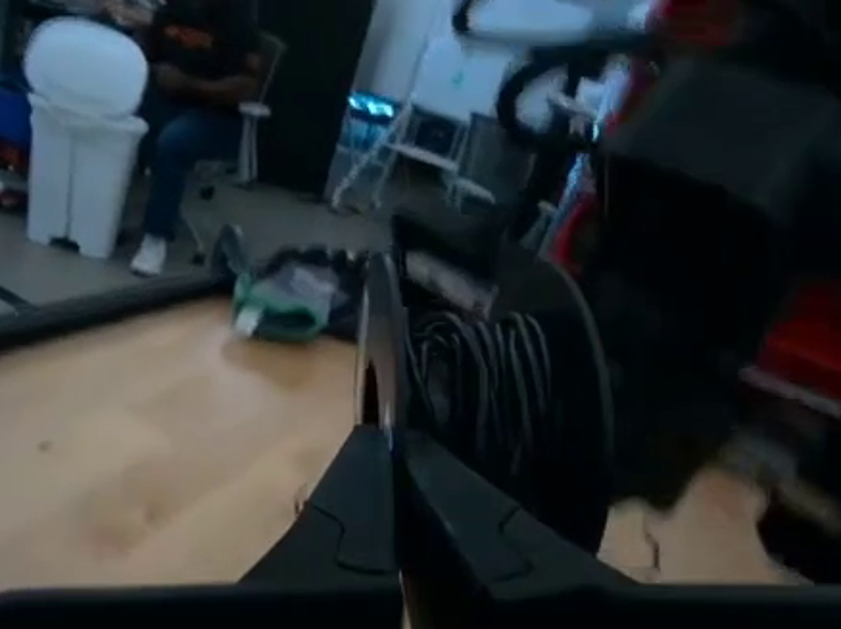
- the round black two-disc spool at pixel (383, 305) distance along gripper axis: 1.1 inches
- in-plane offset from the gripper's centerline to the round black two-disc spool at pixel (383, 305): left: 0.1 inches; up: 0.8 inches
